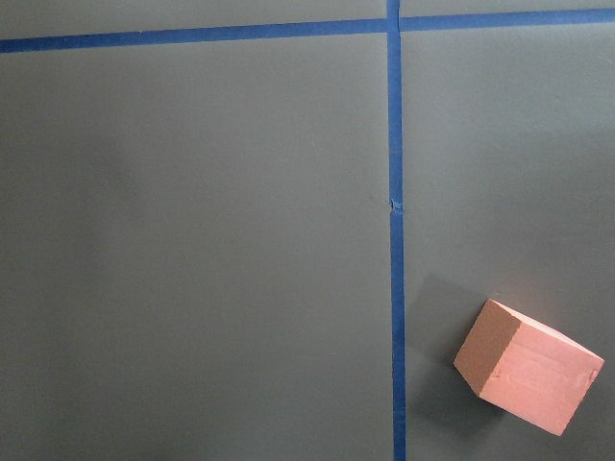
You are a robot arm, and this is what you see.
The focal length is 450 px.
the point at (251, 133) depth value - 34 cm
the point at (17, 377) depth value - 37 cm
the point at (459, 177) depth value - 34 cm
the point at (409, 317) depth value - 35 cm
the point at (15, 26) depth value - 34 cm
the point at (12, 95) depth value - 34 cm
